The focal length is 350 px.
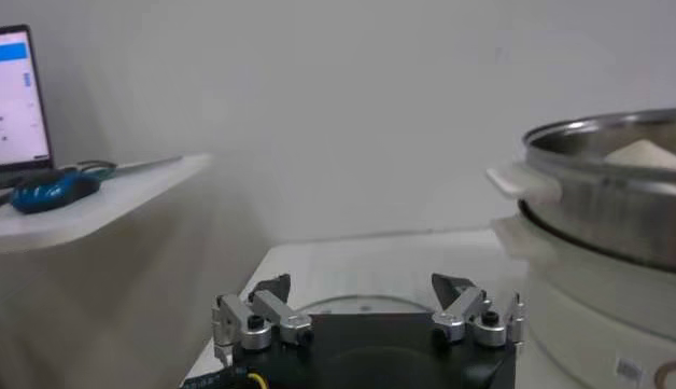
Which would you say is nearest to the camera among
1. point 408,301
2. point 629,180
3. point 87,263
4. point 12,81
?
point 629,180

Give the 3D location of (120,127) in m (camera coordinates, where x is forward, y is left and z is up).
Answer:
(0.697, 0.428, 0.131)

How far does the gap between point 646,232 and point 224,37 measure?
2.106 feet

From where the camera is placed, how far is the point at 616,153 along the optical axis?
385mm

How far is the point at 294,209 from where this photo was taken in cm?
70.9

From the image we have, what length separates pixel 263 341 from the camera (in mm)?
152

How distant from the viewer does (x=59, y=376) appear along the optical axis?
0.92 m

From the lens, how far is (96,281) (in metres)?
0.81

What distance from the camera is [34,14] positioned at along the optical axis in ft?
2.13

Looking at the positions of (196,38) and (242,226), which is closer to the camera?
(196,38)

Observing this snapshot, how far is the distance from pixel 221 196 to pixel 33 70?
393mm

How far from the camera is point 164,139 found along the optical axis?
694 millimetres

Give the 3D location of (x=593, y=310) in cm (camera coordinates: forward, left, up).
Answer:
(28.6, -21.2, -9.6)

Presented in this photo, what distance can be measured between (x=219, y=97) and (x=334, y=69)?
22.1cm

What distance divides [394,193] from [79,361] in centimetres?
90.3

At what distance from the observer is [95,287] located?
0.82 meters

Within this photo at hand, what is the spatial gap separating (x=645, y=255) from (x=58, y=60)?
35.74 inches

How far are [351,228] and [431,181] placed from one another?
18.1cm

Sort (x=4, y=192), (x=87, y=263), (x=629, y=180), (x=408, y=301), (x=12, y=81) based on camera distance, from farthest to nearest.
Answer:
(x=87, y=263) → (x=12, y=81) → (x=4, y=192) → (x=408, y=301) → (x=629, y=180)

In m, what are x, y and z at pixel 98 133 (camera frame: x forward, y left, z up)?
(0.705, 0.476, 0.122)

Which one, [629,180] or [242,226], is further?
[242,226]

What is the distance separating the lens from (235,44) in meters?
0.63

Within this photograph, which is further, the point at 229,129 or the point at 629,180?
the point at 229,129
